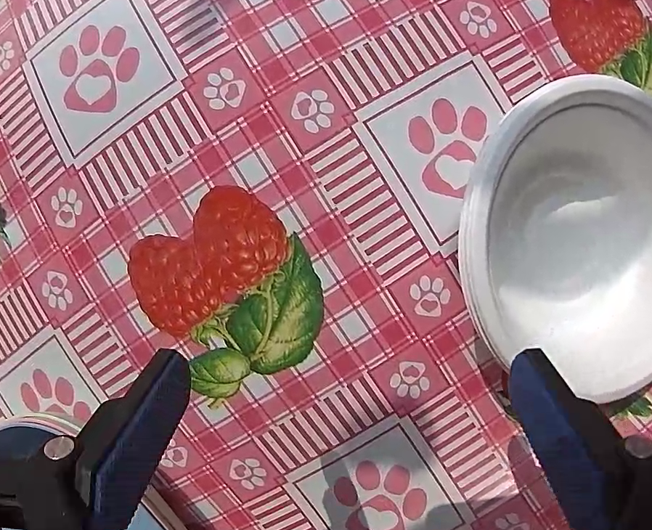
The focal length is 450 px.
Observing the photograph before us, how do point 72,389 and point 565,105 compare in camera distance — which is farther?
point 72,389

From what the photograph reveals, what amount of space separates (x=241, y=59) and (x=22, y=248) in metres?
0.139

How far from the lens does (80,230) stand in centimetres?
18.2

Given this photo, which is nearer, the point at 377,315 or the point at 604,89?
the point at 604,89

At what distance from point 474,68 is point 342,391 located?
15.8cm

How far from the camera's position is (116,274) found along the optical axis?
0.608 ft

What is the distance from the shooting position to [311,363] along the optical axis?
0.194 meters

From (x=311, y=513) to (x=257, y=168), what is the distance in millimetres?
167

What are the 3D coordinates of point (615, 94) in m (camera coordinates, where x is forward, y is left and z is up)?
(0.138, -0.113, 0.065)

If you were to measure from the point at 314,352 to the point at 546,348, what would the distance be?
0.332 ft

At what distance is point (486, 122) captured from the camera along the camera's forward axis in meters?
0.184

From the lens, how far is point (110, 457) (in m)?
0.074

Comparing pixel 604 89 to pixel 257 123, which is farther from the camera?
pixel 257 123

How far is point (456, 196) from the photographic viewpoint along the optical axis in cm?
18.8

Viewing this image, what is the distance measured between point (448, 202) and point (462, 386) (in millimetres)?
86

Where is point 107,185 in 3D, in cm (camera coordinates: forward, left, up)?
(18.1, 9.8, 3.4)

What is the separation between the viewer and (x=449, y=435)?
0.646 feet

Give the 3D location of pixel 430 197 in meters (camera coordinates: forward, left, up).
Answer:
(0.187, -0.045, 0.029)

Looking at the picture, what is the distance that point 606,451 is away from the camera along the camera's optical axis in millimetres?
67

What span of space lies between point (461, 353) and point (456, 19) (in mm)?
155

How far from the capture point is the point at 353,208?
0.611 ft
